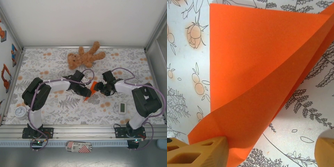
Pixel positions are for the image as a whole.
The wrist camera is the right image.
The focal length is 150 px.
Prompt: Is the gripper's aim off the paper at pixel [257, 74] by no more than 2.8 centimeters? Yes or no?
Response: No

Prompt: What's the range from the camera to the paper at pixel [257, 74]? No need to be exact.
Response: Approximately 9 centimeters

